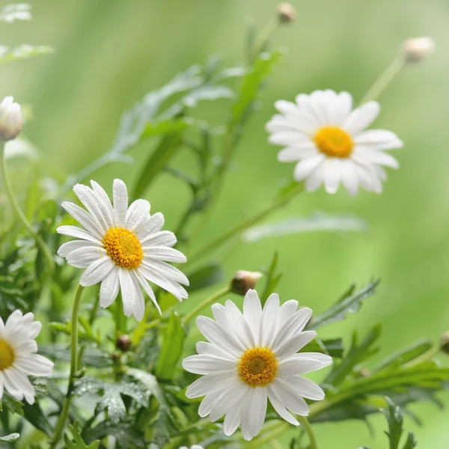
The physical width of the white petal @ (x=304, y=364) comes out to 5 millimetres.
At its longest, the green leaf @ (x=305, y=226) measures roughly 54 millimetres.
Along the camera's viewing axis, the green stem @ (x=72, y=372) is 322 millimetres out.
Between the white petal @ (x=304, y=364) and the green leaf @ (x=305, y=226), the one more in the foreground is the white petal.
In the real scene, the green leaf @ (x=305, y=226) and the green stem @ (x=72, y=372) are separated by 176 millimetres, point to point.
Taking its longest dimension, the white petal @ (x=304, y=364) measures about 15 millimetres.
